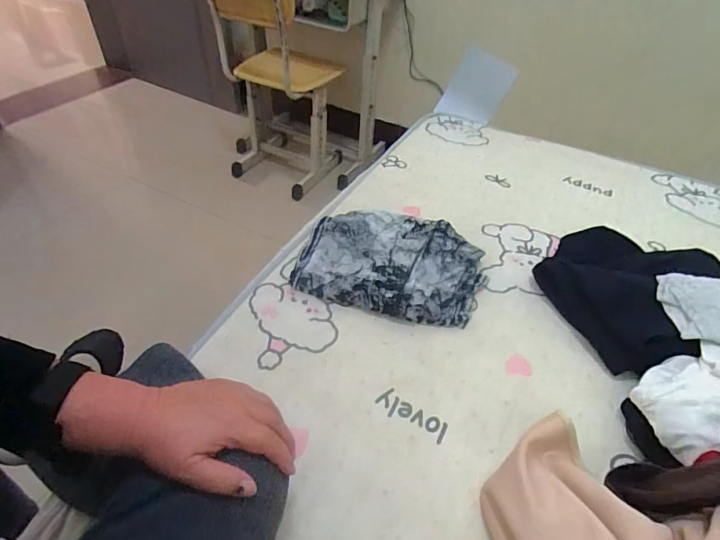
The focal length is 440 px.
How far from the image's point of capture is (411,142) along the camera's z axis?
1083 millimetres

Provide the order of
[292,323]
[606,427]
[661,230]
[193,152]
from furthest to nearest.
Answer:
1. [193,152]
2. [661,230]
3. [292,323]
4. [606,427]

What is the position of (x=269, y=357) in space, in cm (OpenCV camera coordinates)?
(-13.2, 12.6, 63.5)

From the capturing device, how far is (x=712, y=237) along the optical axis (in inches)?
34.60

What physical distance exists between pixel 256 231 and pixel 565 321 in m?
1.15

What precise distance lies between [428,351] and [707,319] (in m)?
0.36

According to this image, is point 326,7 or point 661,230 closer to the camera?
point 661,230

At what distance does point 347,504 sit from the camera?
50.5cm

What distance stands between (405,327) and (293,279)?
0.20 metres

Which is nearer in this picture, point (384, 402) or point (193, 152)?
point (384, 402)

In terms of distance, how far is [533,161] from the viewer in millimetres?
1054

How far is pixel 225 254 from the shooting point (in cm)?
167.4

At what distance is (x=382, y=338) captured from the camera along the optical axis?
0.67 meters

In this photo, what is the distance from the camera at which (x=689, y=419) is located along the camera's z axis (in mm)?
492

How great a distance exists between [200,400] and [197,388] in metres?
0.02

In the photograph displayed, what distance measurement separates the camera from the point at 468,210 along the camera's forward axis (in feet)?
2.92

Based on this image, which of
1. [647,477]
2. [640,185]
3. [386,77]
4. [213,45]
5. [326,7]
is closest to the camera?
[647,477]

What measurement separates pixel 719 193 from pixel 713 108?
0.69 m

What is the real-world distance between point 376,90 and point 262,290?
4.097 feet

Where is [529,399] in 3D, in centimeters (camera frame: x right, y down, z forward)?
(23.0, 17.6, 59.5)

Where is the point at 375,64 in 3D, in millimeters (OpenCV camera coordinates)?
(56, -733, 1563)

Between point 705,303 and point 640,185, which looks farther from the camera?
point 640,185

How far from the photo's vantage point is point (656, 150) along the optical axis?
5.210 feet
